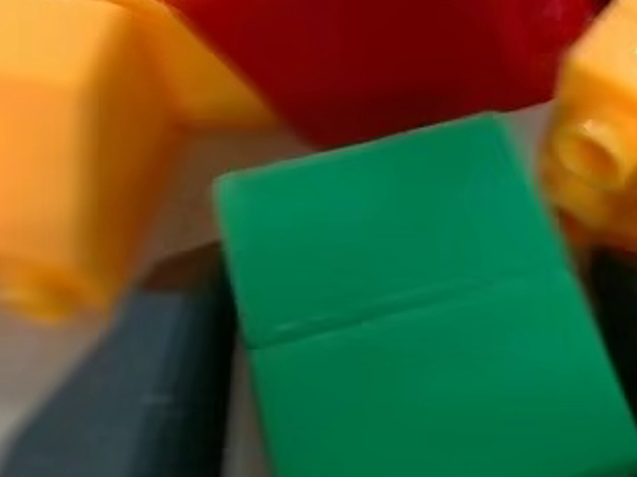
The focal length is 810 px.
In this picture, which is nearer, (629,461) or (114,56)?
(629,461)

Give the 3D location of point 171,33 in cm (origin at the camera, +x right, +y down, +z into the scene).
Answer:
(-1.9, -2.6, 10.4)

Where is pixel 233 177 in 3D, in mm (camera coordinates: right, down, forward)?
(-10, -7, 96)

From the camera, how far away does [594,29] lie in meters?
0.09

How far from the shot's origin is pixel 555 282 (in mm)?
81

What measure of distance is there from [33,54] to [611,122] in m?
0.07

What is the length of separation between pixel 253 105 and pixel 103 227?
0.03 meters

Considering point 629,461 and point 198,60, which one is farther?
point 198,60

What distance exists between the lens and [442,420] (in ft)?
0.25

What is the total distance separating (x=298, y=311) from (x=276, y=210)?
0.53 inches

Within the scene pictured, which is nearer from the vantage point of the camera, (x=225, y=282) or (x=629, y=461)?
(x=629, y=461)

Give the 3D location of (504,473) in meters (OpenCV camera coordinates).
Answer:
(0.017, 0.021, 0.073)

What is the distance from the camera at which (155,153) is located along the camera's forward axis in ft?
0.36

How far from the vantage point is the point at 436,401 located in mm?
76

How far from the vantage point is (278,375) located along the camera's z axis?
80 millimetres

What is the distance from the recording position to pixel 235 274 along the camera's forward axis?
0.09 metres

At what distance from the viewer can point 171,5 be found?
0.10m

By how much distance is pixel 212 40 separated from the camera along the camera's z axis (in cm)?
10.1

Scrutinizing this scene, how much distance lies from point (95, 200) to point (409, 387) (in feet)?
0.14
